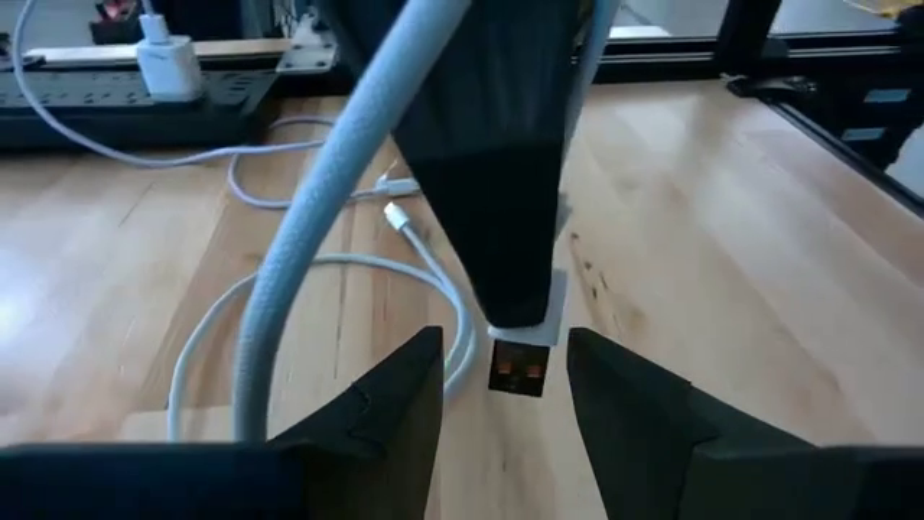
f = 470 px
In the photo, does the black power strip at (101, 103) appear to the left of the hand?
Yes
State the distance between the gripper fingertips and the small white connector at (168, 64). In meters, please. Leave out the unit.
0.354
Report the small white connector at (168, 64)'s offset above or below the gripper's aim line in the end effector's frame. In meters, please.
0.076 up
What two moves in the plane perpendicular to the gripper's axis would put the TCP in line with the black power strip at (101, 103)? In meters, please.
0.280 left and 0.050 up
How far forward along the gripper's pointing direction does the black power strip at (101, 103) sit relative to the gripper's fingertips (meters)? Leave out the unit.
0.265
